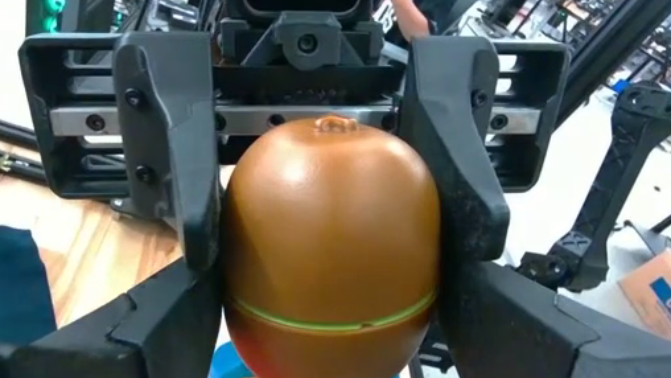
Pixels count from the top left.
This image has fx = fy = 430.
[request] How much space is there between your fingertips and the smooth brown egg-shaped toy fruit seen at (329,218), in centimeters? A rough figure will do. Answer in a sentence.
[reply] The Euclidean distance from the gripper fingertips to the smooth brown egg-shaped toy fruit seen at (329,218) is 3 centimeters.
